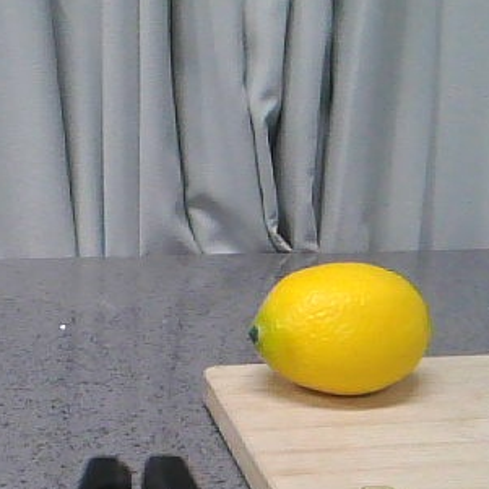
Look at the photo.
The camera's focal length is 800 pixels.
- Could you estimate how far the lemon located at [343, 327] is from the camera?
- approximately 0.367 m
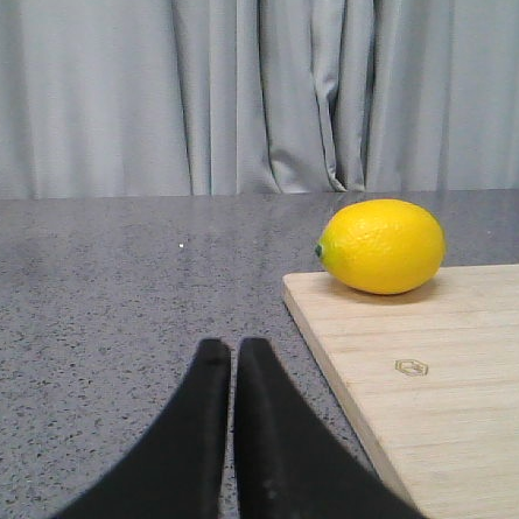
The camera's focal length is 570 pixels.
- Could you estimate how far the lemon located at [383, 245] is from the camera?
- approximately 0.367 m
